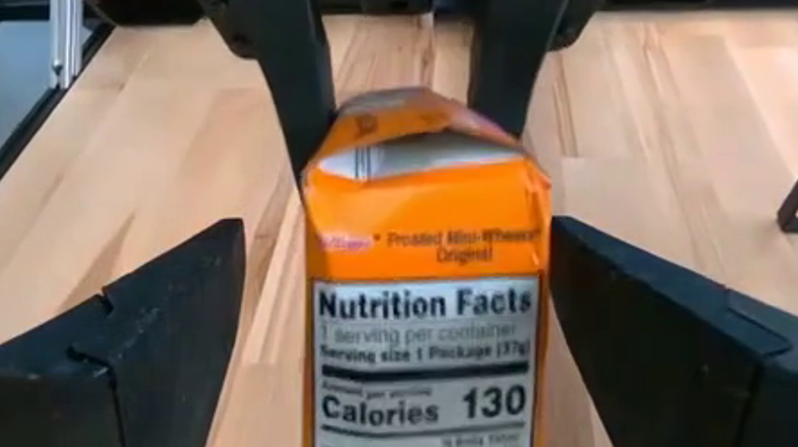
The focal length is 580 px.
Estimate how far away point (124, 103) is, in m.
0.492
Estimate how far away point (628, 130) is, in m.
0.399
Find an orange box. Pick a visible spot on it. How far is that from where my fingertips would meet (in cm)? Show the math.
Where the fingertips would meet: at (402, 240), depth ~ 10.9 cm
Orange box: at (426, 187), depth ~ 8.9 cm
Forward = object depth - fingertip depth = 8.9 - 10.9 = -2.0 cm
Right of the fingertips ~ 0.2 cm
Down from the fingertips ~ -1.1 cm
Distance = sqrt(forward**2 + right**2 + down**2) = sqrt((-2.0)**2 + 0.2**2 + (-1.1)**2) = 2.3 cm
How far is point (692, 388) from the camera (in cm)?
6.7
